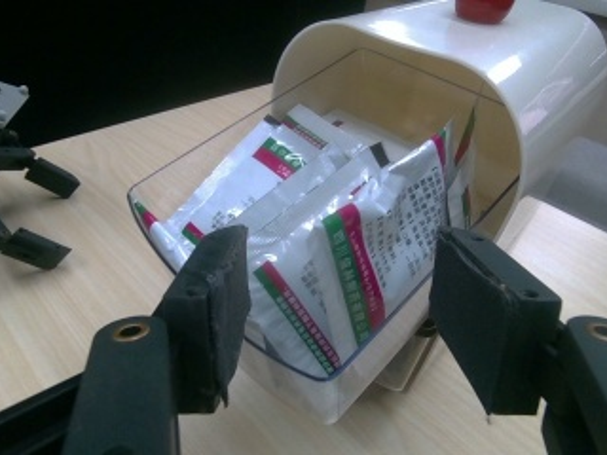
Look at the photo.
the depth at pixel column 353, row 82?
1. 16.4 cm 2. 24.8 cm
2
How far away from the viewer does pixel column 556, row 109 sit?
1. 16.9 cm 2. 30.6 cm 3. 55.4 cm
1
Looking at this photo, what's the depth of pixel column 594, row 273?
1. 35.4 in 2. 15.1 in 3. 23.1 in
2
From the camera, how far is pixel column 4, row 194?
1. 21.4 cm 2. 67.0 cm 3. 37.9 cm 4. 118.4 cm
3
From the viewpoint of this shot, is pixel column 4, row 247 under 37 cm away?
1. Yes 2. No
1
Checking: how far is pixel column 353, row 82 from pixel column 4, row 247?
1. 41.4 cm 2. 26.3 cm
2
